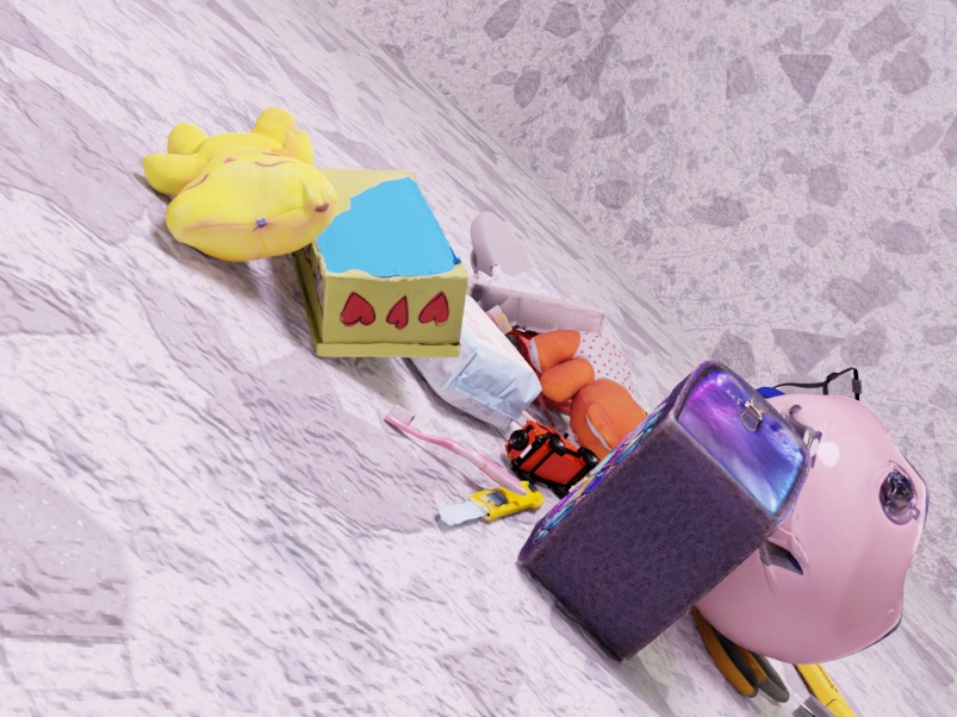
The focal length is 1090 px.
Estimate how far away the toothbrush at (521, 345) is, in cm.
116.3
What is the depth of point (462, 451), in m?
0.868
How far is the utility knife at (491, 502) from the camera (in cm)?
87.4
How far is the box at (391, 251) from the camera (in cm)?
93.4
